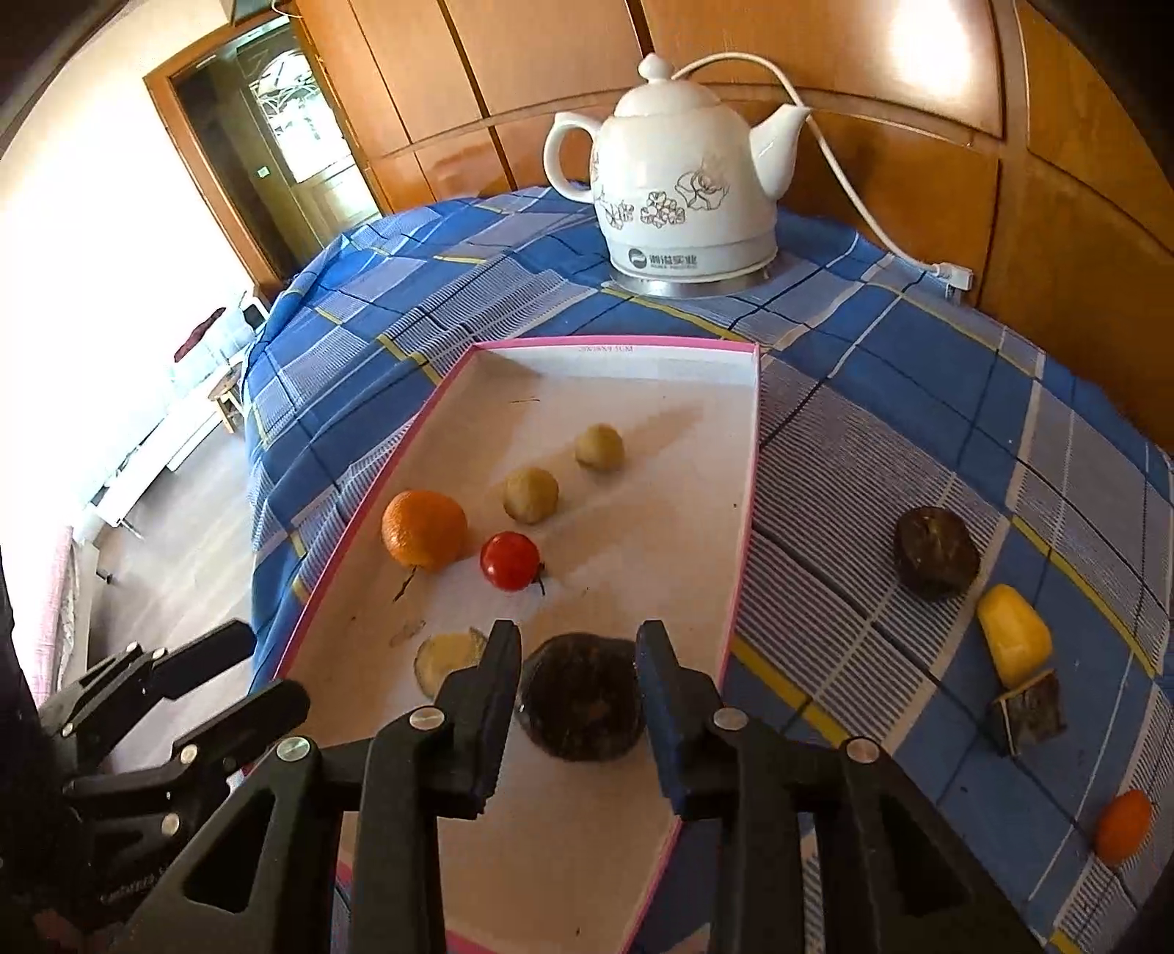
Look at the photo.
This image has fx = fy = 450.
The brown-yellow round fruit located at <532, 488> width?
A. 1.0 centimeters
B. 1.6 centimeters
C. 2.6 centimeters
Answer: C.
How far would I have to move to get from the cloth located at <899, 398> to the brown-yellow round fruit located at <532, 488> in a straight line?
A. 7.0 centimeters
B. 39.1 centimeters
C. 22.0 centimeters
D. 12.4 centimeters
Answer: C.
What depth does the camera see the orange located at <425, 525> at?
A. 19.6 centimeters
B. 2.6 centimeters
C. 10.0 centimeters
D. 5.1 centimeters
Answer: A.
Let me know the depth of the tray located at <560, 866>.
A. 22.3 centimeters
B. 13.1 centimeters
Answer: B.
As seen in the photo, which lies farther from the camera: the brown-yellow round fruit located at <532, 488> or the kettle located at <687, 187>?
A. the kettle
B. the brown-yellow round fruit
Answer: A.
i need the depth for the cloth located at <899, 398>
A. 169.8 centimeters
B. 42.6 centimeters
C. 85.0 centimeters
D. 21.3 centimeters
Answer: D.
